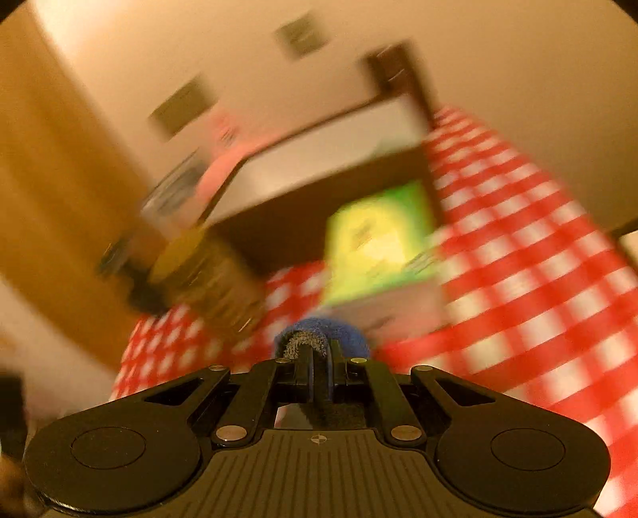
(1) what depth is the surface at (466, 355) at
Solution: The surface at (466, 355) is at a depth of 0.229 m.
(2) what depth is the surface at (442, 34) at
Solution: The range from the camera to the surface at (442, 34) is 0.462 m.
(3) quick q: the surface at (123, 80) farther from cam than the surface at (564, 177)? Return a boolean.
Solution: false
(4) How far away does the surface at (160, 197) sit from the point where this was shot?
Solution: The distance between the lens and the surface at (160, 197) is 0.623 m.
